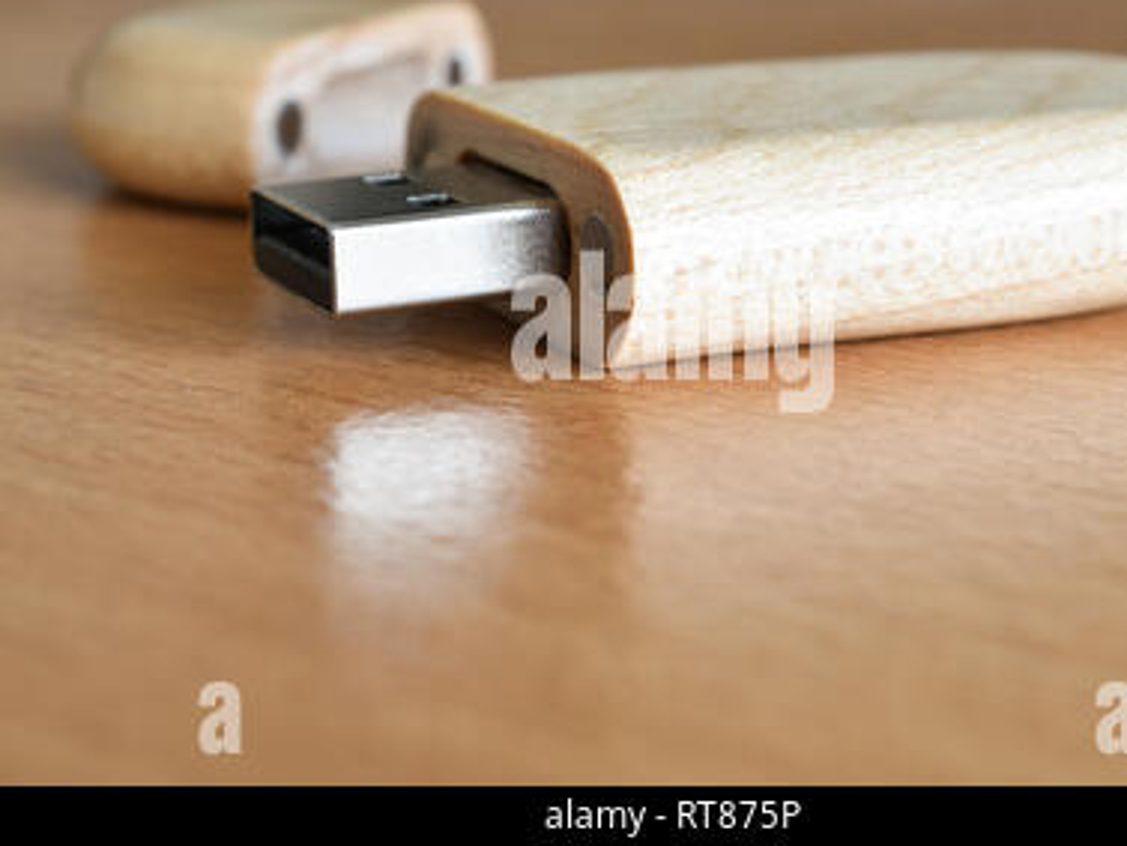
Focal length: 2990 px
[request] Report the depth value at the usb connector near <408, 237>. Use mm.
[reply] 161 millimeters
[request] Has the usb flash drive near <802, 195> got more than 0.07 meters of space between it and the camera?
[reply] yes
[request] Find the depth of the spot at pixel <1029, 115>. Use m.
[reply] 0.173 meters
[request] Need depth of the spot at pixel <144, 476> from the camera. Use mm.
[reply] 146 millimeters
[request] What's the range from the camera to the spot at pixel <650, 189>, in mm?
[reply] 159 millimeters
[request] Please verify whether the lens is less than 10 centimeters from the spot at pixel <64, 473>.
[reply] no
